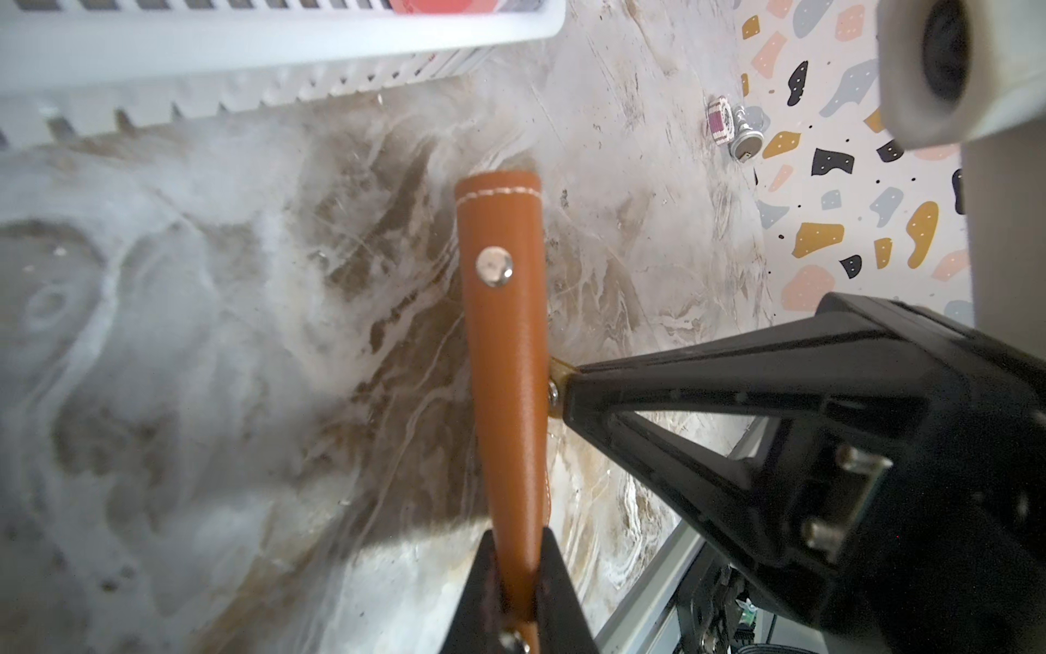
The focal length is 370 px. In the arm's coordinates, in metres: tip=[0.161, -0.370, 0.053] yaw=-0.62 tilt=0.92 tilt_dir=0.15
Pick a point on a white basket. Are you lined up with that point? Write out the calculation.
White basket: pixel (99, 62)
Where the gripper would land if it went straight down: (426, 516)
Error right in the picture ~ -0.079 m
Error up in the picture ~ 0.083 m
Picture right, in the arm's axes = (cos(yaw), sin(yaw)) = (cos(-0.62), sin(-0.62)) = (0.814, -0.581)
Picture up, in the arm's axes = (-sin(yaw), cos(yaw)) = (0.581, 0.814)
Move = error right * picture right + error up * picture up = -0.079 * (0.814, -0.581) + 0.083 * (0.581, 0.814) = (-0.016, 0.113) m
Target = tip + move = (0.161, -0.370) + (-0.016, 0.113) = (0.145, -0.257) m
Distance to move = sqrt((-0.016)**2 + 0.113**2) = 0.114 m
Lined up (within 0.02 m)? 0.114 >= 0.02, so no
